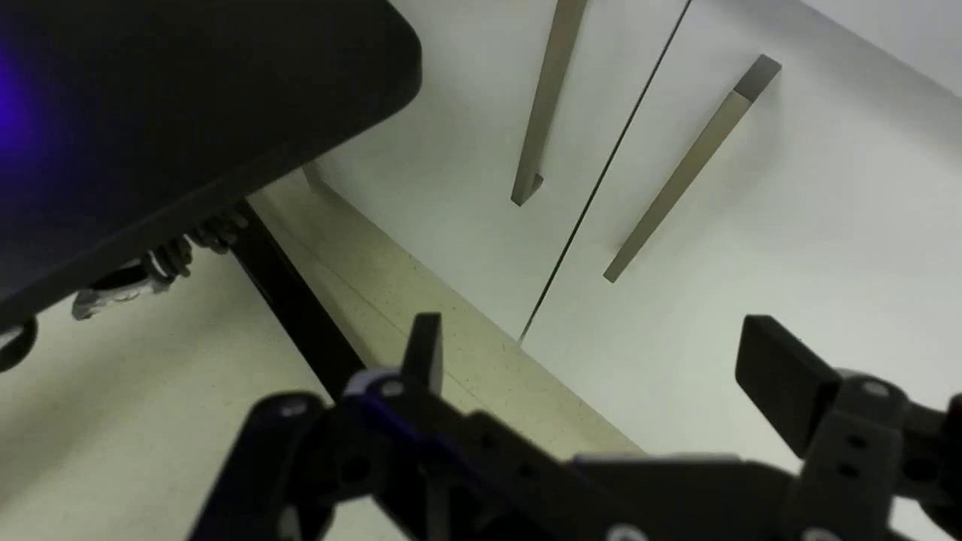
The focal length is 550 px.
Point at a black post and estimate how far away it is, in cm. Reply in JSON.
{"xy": [292, 300], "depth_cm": 107.3}
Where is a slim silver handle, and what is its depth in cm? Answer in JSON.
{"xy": [676, 184], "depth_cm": 34.4}
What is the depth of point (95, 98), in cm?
20.9
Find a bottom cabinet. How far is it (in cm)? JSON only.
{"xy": [827, 225], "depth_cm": 32.8}
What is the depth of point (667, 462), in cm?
9.6
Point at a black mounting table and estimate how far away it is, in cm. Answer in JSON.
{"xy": [226, 83], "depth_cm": 21.7}
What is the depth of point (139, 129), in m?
0.204
